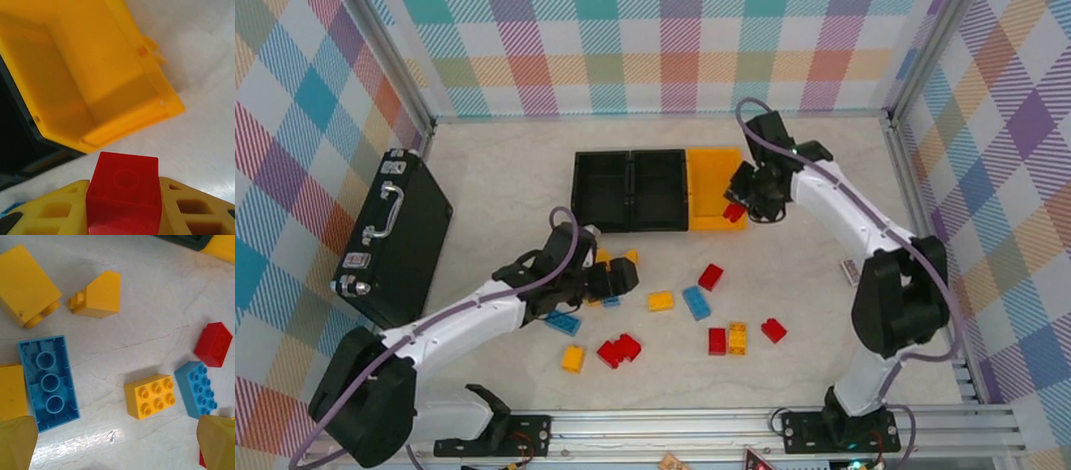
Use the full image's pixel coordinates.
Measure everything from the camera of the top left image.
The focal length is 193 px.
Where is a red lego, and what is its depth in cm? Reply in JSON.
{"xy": [123, 188], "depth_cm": 8.0}
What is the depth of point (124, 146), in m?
0.24
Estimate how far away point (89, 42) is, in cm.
22.5
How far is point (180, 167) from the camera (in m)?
0.22
